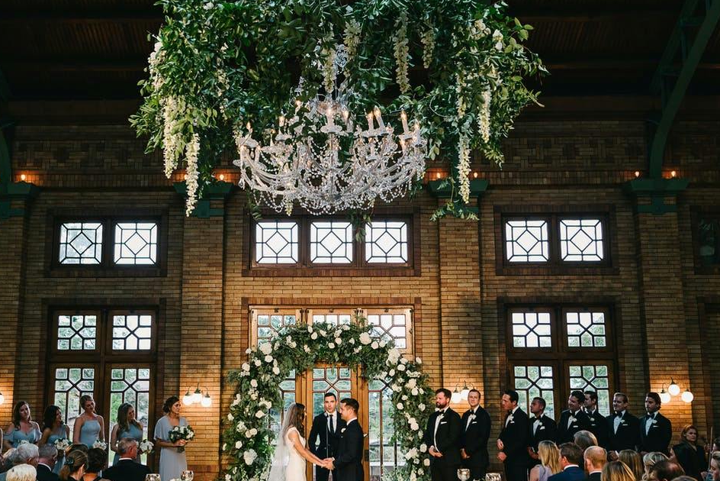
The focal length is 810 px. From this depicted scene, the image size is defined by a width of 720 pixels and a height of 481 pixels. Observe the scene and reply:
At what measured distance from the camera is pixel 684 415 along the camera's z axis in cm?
1183

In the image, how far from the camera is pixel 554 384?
12398 mm

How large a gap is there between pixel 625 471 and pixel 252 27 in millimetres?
3619

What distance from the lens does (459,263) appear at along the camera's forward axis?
1240cm

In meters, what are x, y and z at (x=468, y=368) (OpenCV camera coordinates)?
(1.61, 1.90, 12.04)

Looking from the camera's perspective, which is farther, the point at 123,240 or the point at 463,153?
the point at 123,240

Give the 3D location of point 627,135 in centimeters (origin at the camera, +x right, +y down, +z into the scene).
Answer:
(419, -164, 1294)

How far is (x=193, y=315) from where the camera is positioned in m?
12.1

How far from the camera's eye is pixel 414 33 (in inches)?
211

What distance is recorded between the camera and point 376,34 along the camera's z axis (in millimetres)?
5258

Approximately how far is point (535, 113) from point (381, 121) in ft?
23.6

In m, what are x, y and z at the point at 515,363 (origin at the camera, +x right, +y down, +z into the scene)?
(2.39, 1.89, 12.45)

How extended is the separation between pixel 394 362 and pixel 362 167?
16.3 ft

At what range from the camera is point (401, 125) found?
22.8 ft

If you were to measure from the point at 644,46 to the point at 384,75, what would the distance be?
866 centimetres

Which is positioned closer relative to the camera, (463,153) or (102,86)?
(463,153)

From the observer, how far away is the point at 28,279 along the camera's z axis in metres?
12.4

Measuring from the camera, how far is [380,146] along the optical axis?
23.7ft

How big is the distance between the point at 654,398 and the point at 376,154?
6.05 meters

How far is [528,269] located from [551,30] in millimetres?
3633

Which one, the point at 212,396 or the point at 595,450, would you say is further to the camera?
the point at 212,396
